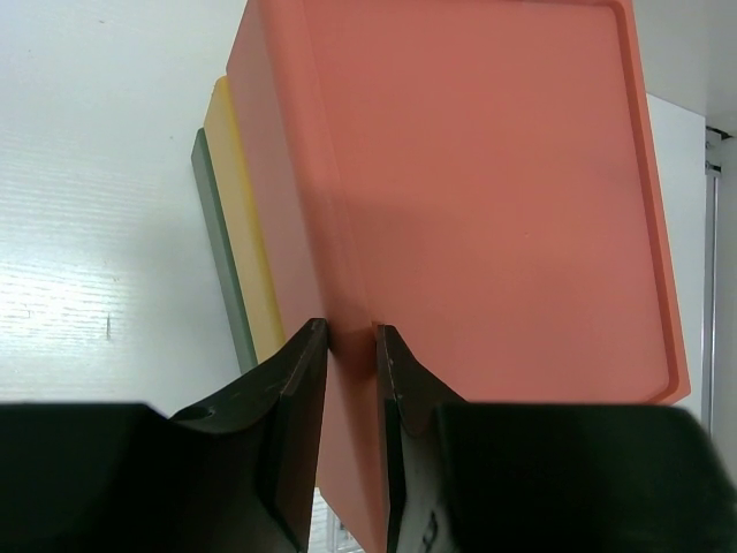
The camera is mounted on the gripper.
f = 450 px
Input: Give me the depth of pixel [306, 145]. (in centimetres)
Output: Somewhere near 13.7 cm.
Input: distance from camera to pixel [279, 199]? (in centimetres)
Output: It's 15.9 cm away.
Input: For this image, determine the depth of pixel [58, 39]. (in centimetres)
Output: About 29.3 cm from the camera.
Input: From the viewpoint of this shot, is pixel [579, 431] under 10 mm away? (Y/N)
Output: N
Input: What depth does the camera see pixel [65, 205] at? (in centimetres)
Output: That's 29.4 cm.
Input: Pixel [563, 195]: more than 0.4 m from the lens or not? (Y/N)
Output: N
